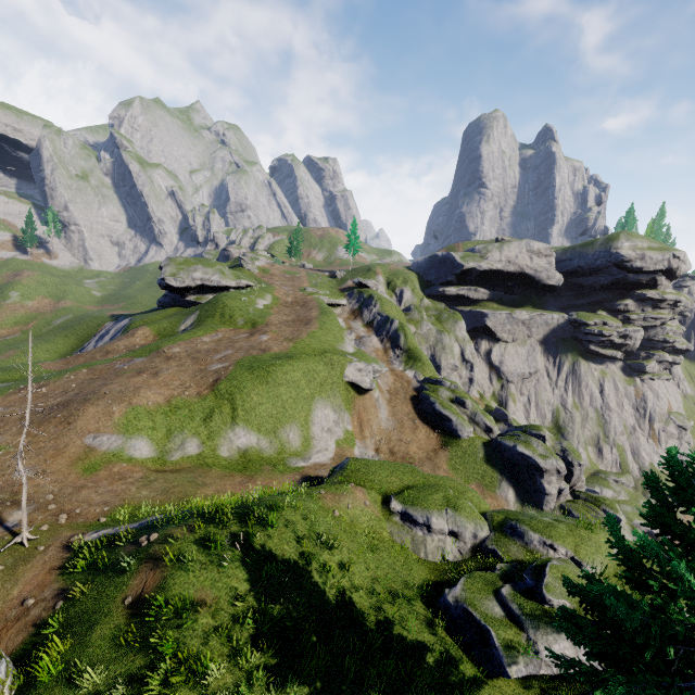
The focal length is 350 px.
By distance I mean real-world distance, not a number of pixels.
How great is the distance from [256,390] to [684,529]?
989 inches

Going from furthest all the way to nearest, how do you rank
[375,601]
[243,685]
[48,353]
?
[48,353] → [375,601] → [243,685]

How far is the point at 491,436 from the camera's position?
3344cm

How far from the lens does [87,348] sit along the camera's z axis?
5072 cm

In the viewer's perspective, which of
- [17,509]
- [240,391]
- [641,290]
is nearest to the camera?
[17,509]

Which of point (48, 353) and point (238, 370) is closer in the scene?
point (238, 370)

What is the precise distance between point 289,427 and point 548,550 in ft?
60.7

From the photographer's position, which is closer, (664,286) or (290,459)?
(290,459)

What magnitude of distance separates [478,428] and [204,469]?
24.7 meters

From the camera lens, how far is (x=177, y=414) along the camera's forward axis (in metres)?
25.4

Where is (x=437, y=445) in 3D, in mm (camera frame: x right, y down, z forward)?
(8500, 9324, 32969)

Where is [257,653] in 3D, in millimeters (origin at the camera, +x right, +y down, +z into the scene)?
(-2705, 9230, 10492)

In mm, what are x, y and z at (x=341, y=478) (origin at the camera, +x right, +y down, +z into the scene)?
(-361, 7908, 21000)

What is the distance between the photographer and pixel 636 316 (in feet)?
206

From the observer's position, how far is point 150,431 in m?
23.7

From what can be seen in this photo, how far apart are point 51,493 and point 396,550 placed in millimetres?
17681

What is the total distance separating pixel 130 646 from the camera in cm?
1027

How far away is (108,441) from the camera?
22.1 m

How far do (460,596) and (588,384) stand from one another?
62.4m

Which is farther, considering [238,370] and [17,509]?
[238,370]

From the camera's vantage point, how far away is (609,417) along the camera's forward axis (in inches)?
2392

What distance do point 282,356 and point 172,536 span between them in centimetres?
1951

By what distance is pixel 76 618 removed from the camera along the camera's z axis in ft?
37.6
